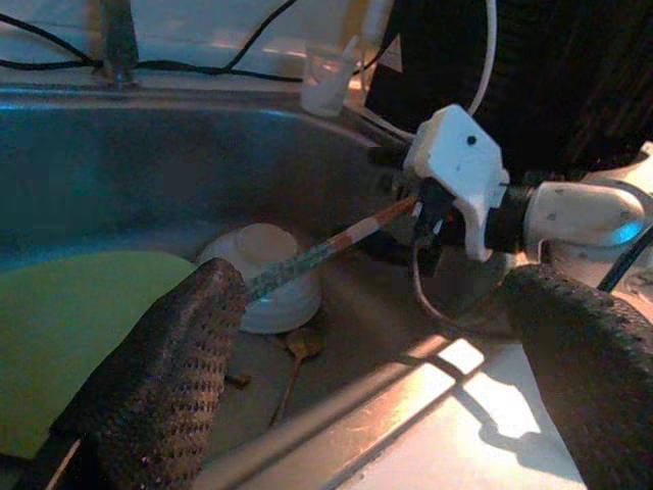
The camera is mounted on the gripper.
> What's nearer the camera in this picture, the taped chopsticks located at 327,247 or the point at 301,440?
The point at 301,440.
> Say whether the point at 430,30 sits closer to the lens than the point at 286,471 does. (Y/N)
N
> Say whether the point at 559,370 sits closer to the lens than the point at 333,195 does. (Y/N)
Y
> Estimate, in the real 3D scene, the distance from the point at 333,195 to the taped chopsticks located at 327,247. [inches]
11.2 inches
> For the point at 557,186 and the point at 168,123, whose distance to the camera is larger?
The point at 168,123 sits farther back.
